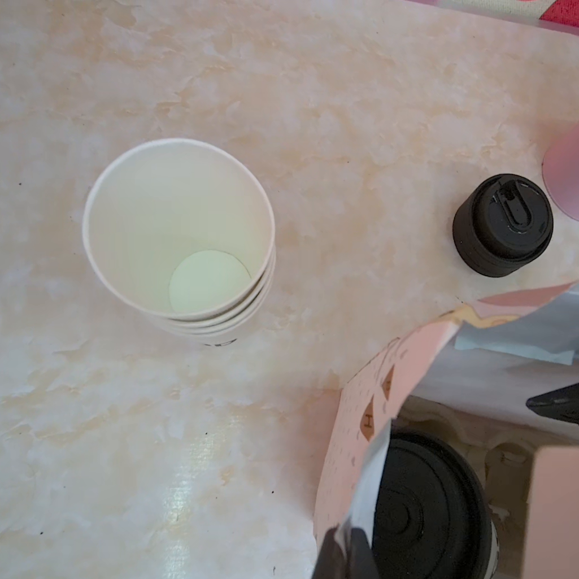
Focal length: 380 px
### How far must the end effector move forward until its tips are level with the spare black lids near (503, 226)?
~29.9 cm.

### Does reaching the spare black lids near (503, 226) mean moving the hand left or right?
Right.

